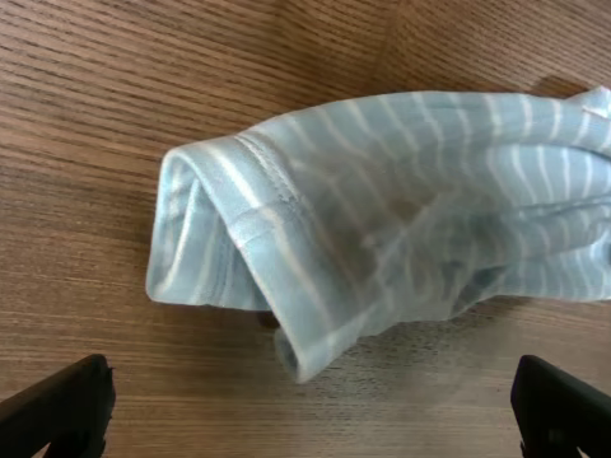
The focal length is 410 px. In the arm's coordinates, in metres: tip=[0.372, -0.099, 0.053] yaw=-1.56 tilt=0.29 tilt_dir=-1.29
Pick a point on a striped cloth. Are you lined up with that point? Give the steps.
Striped cloth: pixel (390, 208)
Where the gripper would land: (276, 284)
Offset right in the picture ~ 0.044 m
Offset up in the picture ~ 0.019 m
Picture right, in the arm's axes = (cos(yaw), sin(yaw)) = (cos(-1.56), sin(-1.56)) = (0.011, -1.000)
Picture up, in the arm's axes = (-sin(yaw), cos(yaw)) = (1.000, 0.011)
Move = offset right * picture right + offset up * picture up = 0.044 * (0.011, -1.000) + 0.019 * (1.000, 0.011) = (0.019, -0.044) m
New position = tip + move = (0.372, -0.099) + (0.019, -0.044) = (0.391, -0.143) m
Distance to move = sqrt(0.019**2 + (-0.044)**2) = 0.048 m
Lined up (within 0.02 m)? 0.048 >= 0.02, so no
